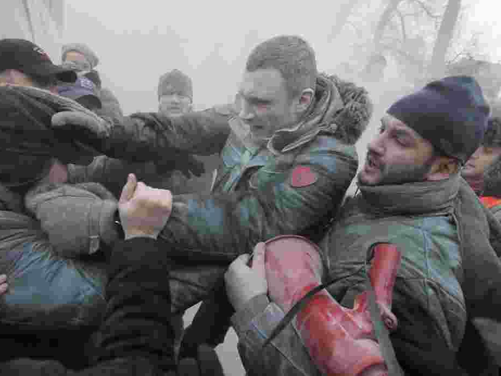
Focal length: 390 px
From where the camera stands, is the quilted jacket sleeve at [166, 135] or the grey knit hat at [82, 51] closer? the quilted jacket sleeve
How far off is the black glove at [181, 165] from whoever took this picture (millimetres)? around 1213 mm
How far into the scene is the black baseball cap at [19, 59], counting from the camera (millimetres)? around 1096 mm
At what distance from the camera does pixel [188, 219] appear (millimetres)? around 867 mm
